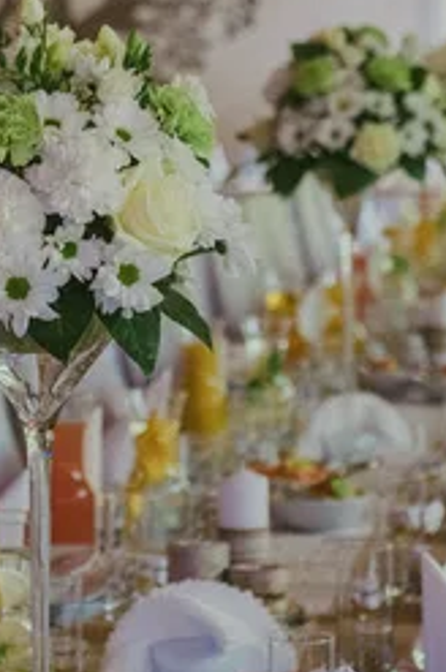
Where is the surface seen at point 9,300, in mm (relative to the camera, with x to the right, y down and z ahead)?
(-177, -29, 2151)

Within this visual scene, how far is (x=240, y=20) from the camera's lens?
13955mm

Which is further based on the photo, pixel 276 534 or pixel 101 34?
pixel 276 534

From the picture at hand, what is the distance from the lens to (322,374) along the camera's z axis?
17.9 ft

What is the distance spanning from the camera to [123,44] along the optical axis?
2335mm

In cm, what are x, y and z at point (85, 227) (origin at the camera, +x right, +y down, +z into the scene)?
(-12, -9, 218)

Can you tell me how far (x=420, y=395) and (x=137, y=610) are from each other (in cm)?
255

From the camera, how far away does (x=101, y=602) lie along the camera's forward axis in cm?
330

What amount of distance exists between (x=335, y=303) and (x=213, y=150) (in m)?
4.16

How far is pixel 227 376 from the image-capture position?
5.39 m

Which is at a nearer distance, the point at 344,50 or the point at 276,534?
the point at 276,534

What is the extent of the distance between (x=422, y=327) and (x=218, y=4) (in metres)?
8.12

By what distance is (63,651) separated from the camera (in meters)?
2.76

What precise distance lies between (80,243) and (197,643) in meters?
0.82

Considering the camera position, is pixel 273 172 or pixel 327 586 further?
pixel 273 172

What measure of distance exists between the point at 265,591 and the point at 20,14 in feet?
3.89

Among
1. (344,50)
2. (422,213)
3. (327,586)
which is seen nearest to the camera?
(327,586)

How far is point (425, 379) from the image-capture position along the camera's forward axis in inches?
216

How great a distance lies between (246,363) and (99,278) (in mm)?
3568

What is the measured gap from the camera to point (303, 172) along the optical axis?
16.8 feet

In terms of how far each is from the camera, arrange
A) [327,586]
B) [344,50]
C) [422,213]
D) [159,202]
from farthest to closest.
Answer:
[422,213], [344,50], [327,586], [159,202]

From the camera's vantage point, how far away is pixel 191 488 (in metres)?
4.04

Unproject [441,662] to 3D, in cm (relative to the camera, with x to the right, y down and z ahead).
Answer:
(21, 32, 257)
